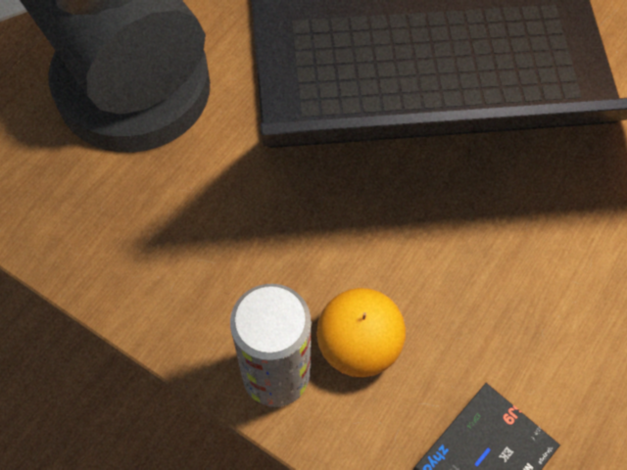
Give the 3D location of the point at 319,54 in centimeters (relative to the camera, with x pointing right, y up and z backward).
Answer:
(0.6, 17.2, -78.3)

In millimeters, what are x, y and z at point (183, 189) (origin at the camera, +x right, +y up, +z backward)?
(-115, 40, -734)

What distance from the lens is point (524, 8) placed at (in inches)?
31.93

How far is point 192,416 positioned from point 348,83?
34.07 inches

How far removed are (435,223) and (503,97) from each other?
14.5 cm

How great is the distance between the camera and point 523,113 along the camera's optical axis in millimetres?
547

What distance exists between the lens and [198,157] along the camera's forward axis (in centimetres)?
74.8

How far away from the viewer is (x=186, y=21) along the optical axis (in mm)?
653

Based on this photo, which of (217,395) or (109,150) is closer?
(217,395)

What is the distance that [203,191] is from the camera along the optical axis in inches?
28.86

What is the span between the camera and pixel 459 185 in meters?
0.739

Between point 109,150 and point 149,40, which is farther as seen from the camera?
point 109,150

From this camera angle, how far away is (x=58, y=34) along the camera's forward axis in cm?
64.8

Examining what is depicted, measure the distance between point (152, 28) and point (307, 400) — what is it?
1.027 feet

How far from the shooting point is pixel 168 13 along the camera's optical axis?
634 millimetres

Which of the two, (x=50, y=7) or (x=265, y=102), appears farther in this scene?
(x=265, y=102)

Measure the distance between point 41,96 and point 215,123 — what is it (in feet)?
0.539
